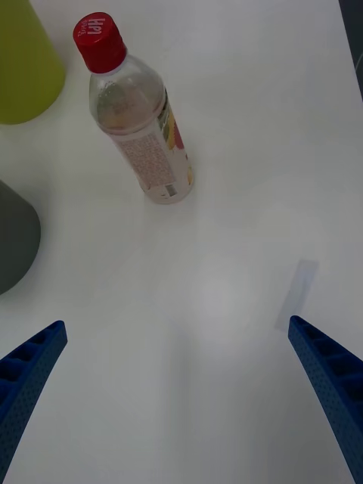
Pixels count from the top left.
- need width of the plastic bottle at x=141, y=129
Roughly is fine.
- roughly 6 centimeters
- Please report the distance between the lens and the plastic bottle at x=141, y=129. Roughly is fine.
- roughly 25 centimeters
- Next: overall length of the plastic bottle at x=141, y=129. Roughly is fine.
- roughly 20 centimeters
